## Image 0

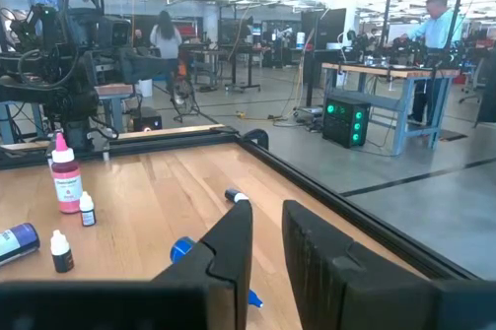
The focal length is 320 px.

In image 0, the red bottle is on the left.
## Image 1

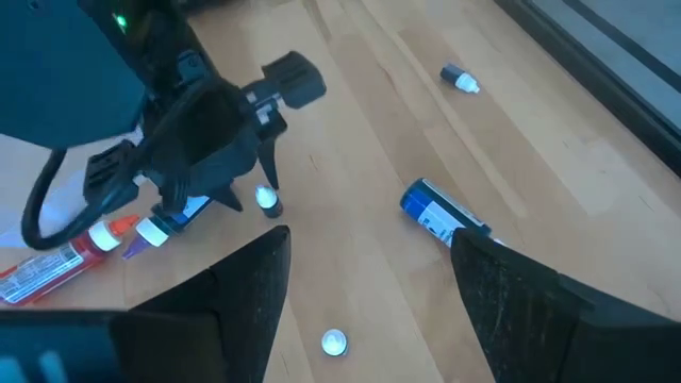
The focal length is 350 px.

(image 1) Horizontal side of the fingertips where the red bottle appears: left
